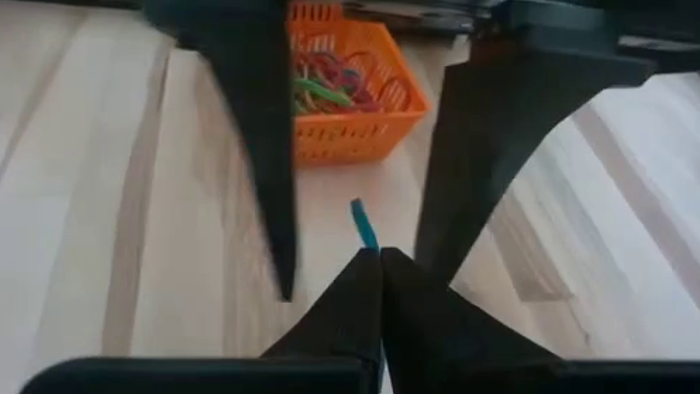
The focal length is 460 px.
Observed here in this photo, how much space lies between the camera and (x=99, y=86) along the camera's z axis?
12.59 inches

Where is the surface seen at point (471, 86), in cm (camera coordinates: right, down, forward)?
(3.3, -3.0, 12.5)

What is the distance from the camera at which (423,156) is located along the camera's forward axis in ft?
1.14

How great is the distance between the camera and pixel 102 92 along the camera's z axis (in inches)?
12.51

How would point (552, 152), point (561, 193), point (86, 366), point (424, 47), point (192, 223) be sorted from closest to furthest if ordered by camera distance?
point (86, 366), point (192, 223), point (561, 193), point (552, 152), point (424, 47)

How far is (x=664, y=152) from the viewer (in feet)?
1.38

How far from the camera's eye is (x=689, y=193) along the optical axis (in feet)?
1.28

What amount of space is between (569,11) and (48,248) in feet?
0.85

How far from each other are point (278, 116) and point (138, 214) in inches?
7.63

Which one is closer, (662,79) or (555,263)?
(555,263)

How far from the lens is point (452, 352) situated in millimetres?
61

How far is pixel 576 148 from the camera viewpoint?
15.59 inches

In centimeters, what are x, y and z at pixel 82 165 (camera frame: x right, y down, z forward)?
(-16.6, -2.0, 27.6)

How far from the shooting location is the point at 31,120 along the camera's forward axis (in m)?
0.29

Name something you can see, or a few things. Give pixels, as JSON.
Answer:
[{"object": "band", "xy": [365, 228]}, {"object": "bin", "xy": [355, 106]}]

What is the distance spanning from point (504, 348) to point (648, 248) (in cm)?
33.9

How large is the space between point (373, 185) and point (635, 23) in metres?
0.22

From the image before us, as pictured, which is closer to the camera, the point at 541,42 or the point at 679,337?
the point at 541,42
